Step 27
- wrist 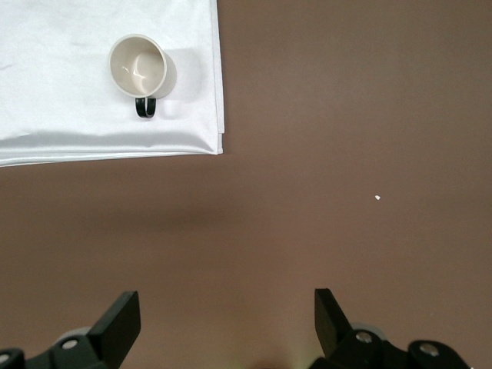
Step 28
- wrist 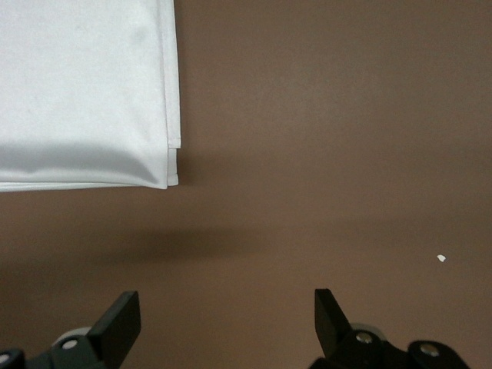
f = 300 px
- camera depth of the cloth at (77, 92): 28 cm
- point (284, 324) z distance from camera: 35 cm
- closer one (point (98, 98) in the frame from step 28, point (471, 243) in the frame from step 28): Point (98, 98) in the frame from step 28
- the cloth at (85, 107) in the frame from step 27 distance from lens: 56 cm
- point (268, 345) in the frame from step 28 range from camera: 35 cm
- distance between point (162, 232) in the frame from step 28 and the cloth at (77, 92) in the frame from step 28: 16 cm
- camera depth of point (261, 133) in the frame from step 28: 31 cm
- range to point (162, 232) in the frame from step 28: 32 cm
